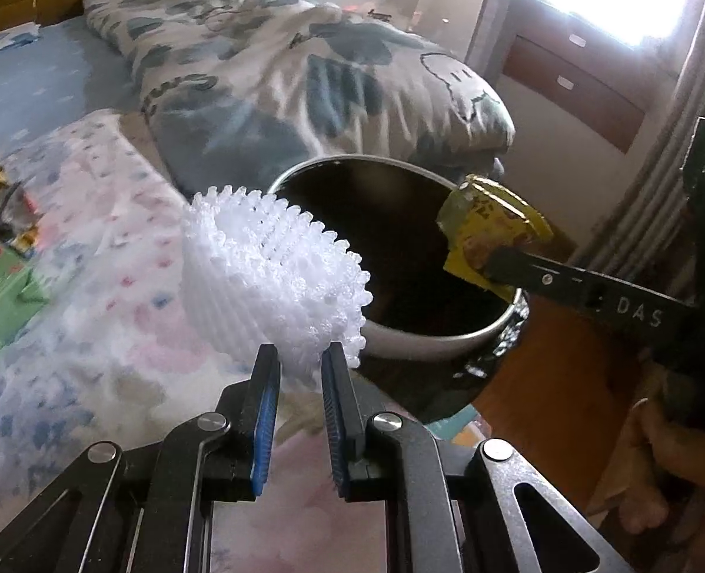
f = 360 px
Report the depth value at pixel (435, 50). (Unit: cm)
54.0 centimeters
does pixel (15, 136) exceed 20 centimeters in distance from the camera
Yes
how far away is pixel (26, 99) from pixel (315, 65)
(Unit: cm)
69.6 centimeters
